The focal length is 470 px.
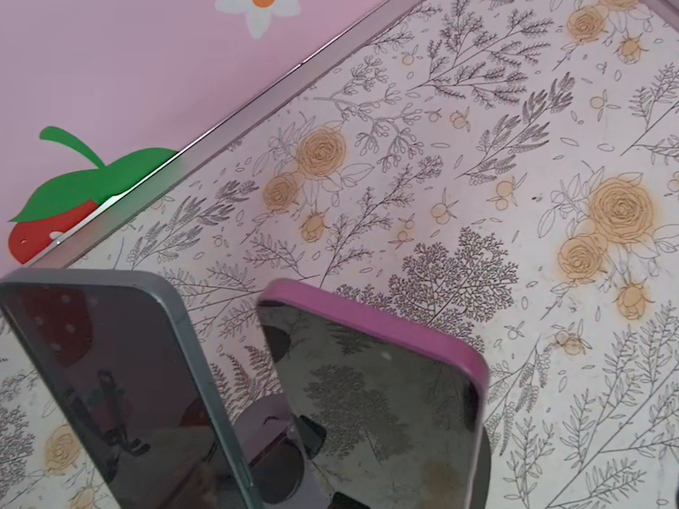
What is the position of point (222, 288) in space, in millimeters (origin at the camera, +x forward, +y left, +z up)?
(370, 78, -21)

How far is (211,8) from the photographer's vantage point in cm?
35.4

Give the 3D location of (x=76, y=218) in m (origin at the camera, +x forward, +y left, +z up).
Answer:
(0.453, 0.210, 0.031)

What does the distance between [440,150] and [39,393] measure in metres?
0.329

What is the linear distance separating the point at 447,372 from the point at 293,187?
0.877 ft

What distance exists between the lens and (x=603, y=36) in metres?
0.308

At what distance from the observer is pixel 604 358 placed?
26.1 centimetres

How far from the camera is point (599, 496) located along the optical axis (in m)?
0.247

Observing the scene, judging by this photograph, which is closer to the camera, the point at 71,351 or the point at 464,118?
the point at 71,351

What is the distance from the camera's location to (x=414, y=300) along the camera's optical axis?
0.314 metres

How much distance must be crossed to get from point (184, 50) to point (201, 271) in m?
0.151

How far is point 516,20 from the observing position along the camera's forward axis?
33.7 cm

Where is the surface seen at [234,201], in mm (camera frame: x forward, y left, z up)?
(387, 75, 40)

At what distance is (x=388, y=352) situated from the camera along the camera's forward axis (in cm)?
12.9

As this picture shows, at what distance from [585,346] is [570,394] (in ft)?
0.092

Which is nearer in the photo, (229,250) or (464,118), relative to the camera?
(464,118)

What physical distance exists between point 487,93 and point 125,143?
28.3 centimetres

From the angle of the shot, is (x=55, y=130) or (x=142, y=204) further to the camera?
(x=142, y=204)

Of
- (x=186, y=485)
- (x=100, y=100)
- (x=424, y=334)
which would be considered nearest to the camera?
(x=186, y=485)

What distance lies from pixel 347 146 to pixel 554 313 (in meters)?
0.189

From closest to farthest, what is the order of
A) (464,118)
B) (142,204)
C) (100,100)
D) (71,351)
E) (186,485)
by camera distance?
(186,485), (71,351), (464,118), (100,100), (142,204)

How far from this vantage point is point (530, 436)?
0.880 ft

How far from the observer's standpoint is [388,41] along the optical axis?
375 millimetres
